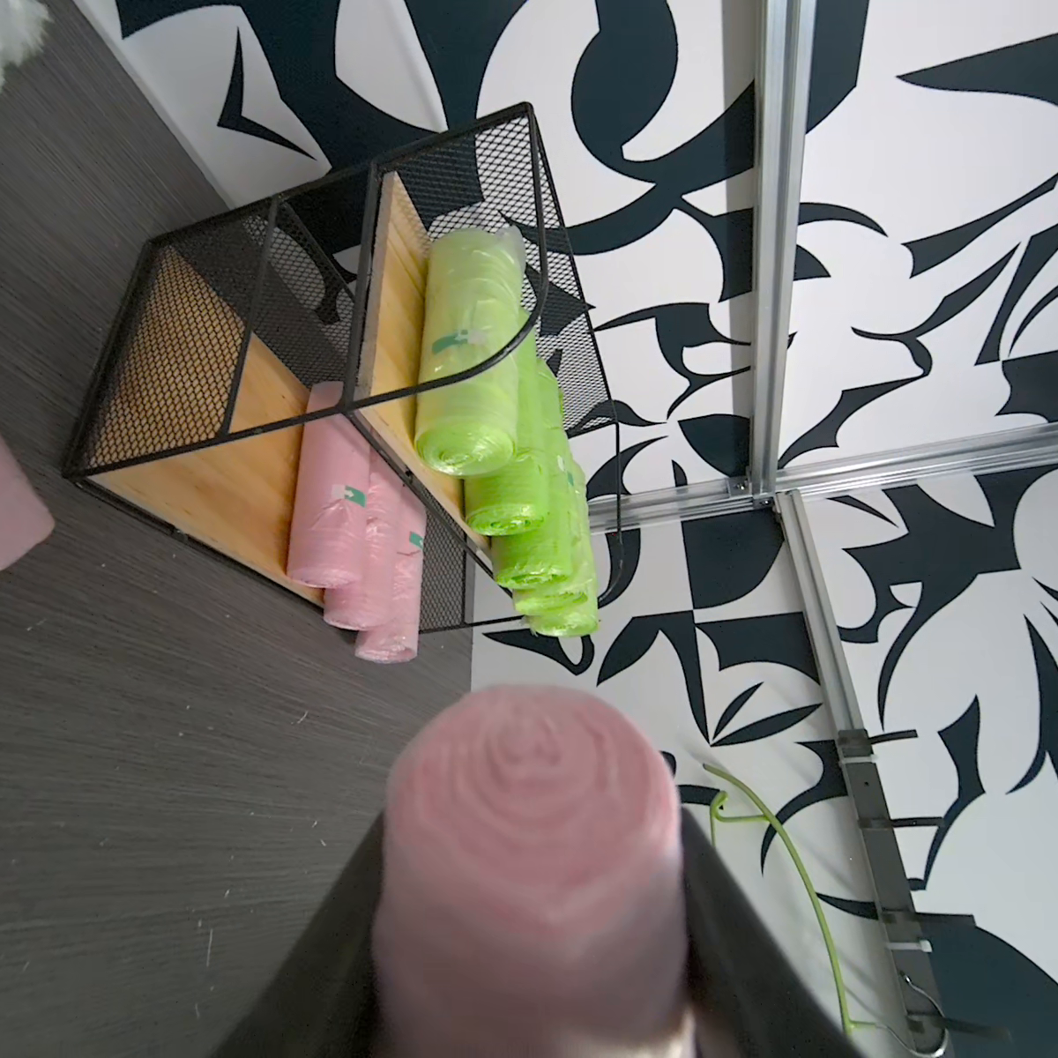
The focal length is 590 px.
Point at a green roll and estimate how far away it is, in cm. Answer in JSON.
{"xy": [469, 413], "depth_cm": 28.8}
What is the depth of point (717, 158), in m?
0.475
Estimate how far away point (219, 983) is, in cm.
34.1
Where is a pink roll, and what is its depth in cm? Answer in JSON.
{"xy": [528, 923], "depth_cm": 6.4}
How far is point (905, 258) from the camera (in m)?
0.554
